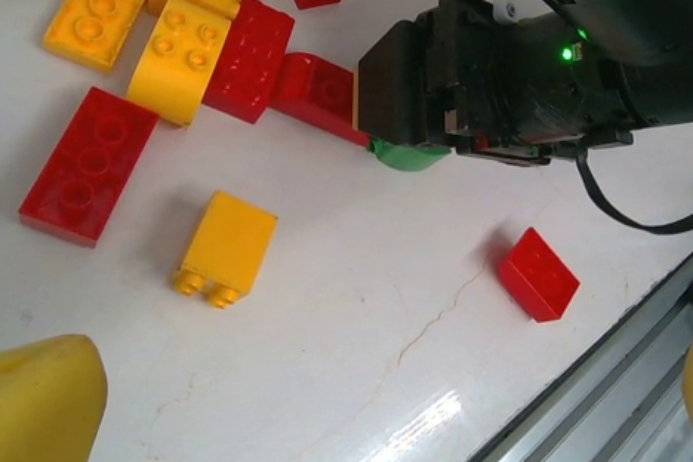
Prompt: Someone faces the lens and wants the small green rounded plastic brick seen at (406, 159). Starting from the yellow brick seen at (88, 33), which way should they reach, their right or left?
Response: left

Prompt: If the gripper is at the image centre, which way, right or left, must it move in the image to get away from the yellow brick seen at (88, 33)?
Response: right

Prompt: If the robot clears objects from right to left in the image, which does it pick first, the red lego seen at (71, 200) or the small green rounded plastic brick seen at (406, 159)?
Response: the small green rounded plastic brick

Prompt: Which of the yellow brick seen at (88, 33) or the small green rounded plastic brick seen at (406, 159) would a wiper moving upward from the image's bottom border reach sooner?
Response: the small green rounded plastic brick

